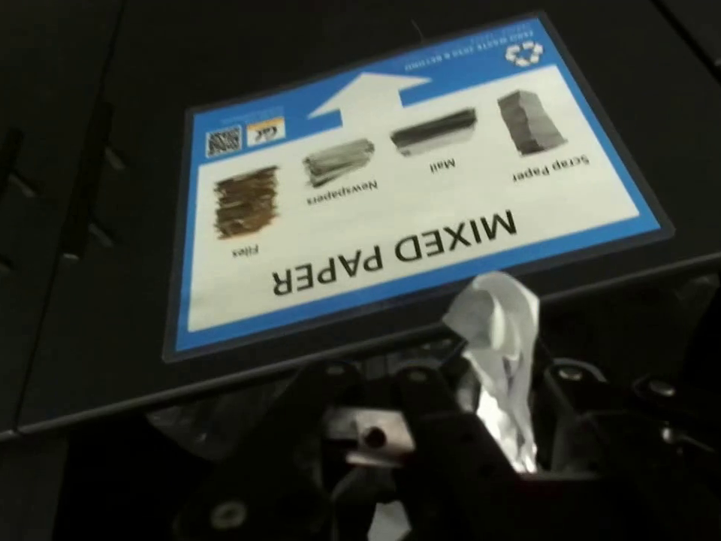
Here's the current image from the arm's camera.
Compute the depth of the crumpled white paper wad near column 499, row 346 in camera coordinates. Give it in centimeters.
approximately 14.2 cm
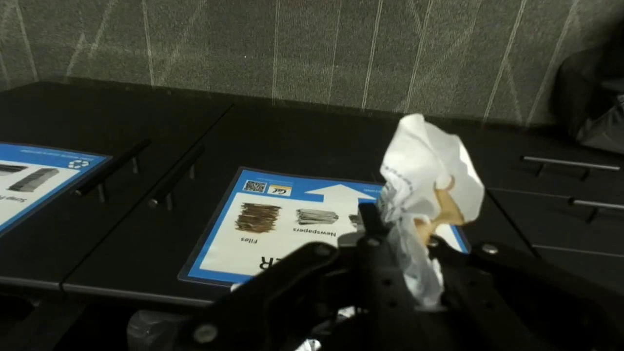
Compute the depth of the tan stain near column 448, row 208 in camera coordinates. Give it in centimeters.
approximately 13.7 cm
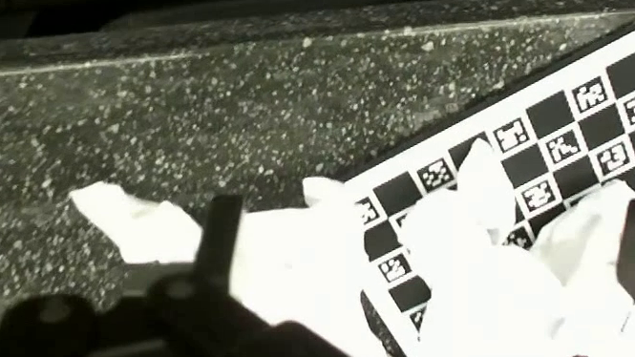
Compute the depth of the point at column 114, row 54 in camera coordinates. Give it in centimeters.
approximately 29.7 cm
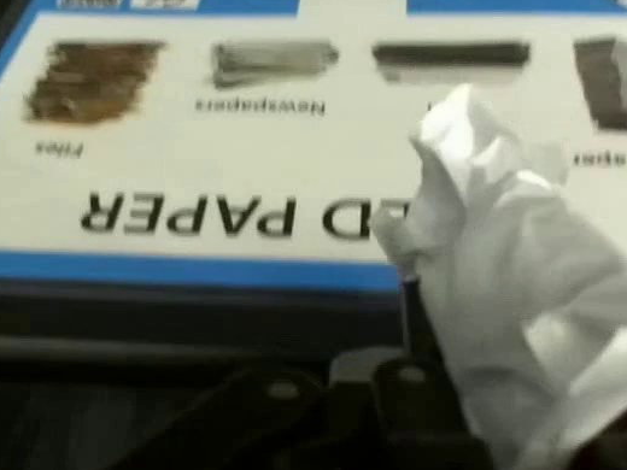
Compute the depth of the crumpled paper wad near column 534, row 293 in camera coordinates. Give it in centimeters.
approximately 13.9 cm
